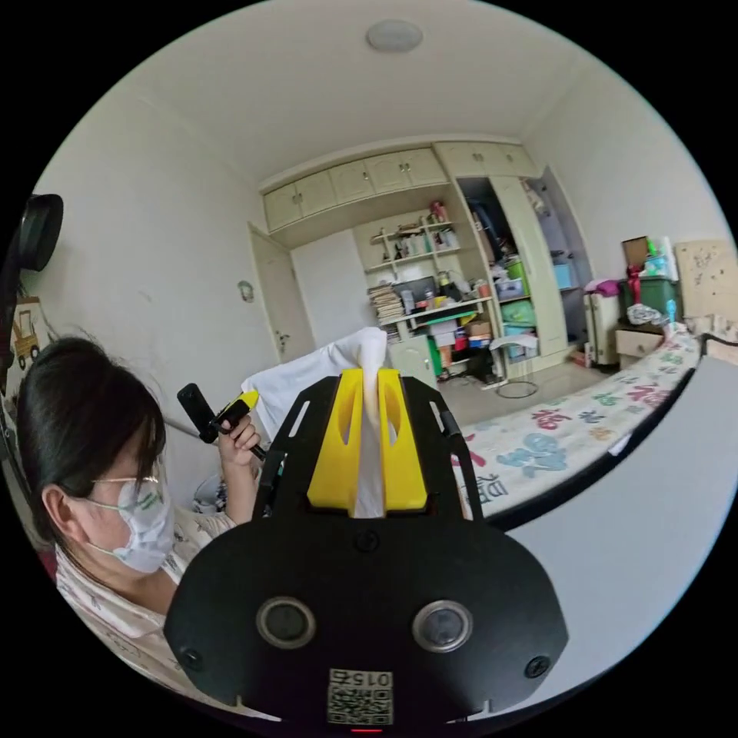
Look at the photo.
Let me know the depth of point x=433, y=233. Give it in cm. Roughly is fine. 282 cm
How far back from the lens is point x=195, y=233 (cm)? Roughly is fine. 122 cm
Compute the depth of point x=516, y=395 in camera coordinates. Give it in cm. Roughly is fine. 207 cm
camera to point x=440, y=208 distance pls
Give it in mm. 2642 mm
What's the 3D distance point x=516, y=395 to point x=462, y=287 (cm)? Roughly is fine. 160 cm
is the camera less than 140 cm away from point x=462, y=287 no
